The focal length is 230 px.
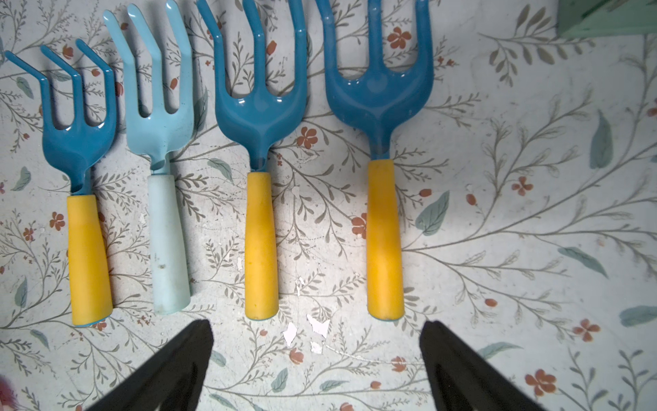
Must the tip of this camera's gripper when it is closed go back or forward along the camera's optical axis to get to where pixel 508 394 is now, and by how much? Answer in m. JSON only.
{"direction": "back", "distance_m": 0.036}

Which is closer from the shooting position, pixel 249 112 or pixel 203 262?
pixel 249 112

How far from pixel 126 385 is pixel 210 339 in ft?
0.119

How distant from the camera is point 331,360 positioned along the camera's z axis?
19.1 centimetres

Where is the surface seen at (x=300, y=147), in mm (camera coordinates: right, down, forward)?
(-15, -40, 182)

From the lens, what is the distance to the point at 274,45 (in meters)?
0.179

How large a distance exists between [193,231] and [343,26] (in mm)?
196

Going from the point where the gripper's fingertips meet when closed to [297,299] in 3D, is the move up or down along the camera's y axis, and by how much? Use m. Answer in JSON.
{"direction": "down", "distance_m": 0.025}

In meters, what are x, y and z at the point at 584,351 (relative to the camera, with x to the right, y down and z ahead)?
(0.189, 0.099, 0.164)

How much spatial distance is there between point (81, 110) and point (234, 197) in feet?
0.513

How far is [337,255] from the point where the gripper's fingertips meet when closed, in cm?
9.1

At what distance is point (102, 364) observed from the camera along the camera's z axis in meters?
0.224

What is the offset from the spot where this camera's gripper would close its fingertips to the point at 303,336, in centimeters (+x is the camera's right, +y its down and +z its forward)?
(-1.4, 5.4, 9.8)

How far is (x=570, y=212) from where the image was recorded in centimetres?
15.9

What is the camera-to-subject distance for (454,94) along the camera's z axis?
0.164m

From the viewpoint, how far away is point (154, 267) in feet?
0.595

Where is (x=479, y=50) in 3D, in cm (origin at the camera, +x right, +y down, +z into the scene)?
(11.1, -9.8, 15.9)

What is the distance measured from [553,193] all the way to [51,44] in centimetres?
42.6

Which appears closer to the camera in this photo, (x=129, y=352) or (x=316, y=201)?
(x=316, y=201)

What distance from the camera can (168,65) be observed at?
193mm

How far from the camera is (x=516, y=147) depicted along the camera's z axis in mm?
161

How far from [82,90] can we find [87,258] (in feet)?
0.454

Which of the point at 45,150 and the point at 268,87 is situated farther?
the point at 45,150

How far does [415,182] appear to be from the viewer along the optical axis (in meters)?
0.172

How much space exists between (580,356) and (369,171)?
0.639 feet
